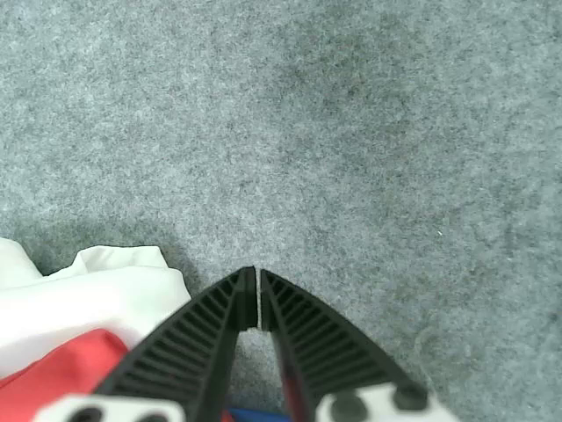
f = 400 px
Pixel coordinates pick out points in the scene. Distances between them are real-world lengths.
As the crow flies, the spot at column 333, row 174 to the spot at column 489, row 83 is 9.8 cm.
Seen from the camera, the spot at column 431, row 309 lies at a depth of 23.1 cm.
From where the picture was taken, the spot at column 62, row 169 is about 23.8 cm away.
The spot at column 377, row 302 appears at a camera distance of 23.3 cm.
The spot at column 332, row 110 lies at roughly 22.5 cm from the camera.
Measured from the camera, the spot at column 489, row 83 is 21.8 cm away.
The estimated depth of the spot at column 396, row 21 from the camera is 21.8 cm.
